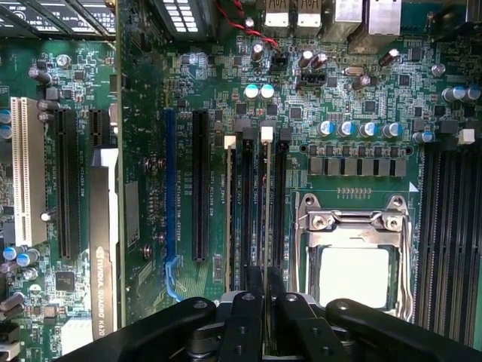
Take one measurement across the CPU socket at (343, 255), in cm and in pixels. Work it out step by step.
True size ≈ 7.2 cm
Edge pixels: (295, 255), (409, 257)
Size in the image = √((409 - 295)² + (257 - 255)²) = 114 px
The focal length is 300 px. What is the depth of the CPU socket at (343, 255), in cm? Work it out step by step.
Distance from the camera = focal length · true size / size in the image = 300 · 7.2 / 114 = 18.9 cm
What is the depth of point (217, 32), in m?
0.173
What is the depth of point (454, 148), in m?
0.168
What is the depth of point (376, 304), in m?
0.184
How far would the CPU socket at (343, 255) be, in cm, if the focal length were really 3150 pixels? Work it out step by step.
Distance from the camera = focal length · true size / size in the image = 3150 · 7.2 / 114 = 198.9 cm
